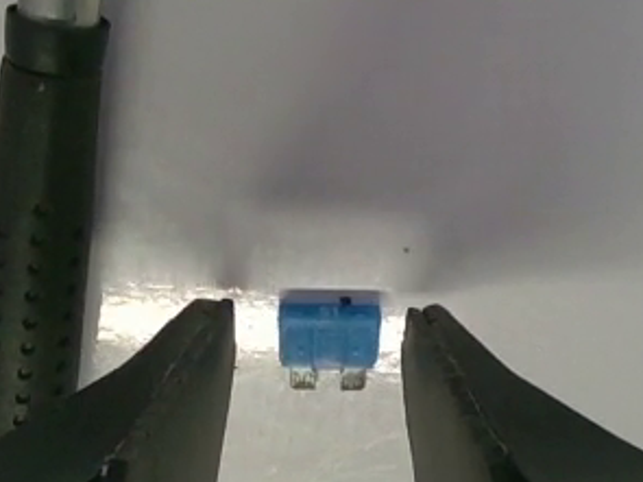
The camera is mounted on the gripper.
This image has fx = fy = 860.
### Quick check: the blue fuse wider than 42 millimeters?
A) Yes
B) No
B)

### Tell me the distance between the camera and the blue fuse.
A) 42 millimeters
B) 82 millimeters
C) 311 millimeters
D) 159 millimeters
D)

